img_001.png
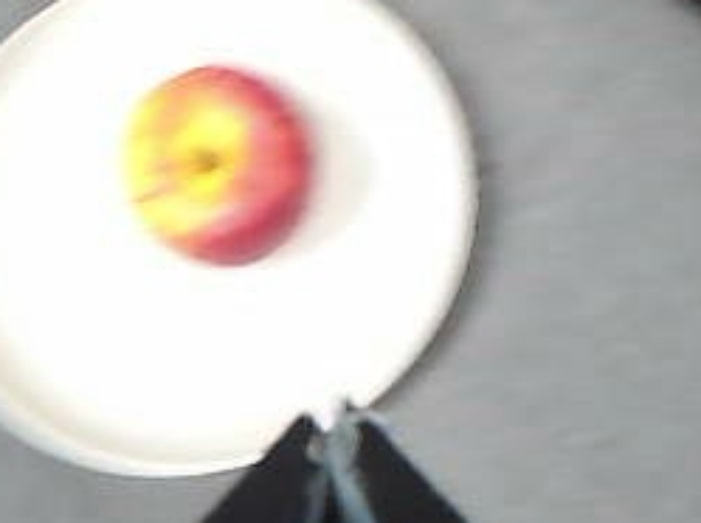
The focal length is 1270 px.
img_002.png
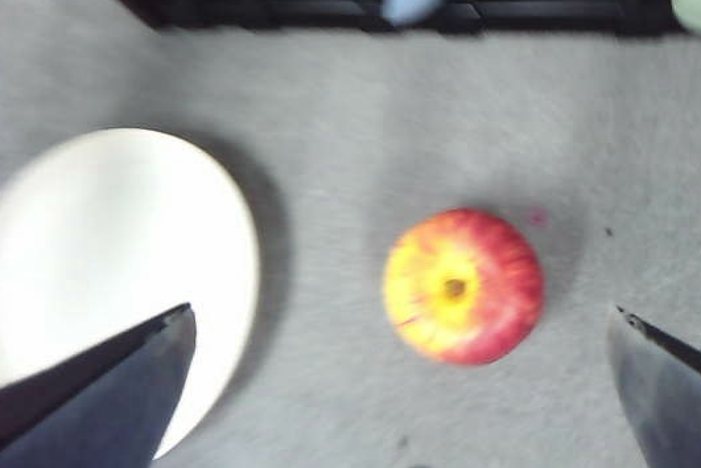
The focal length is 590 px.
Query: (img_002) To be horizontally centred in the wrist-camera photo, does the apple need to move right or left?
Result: left
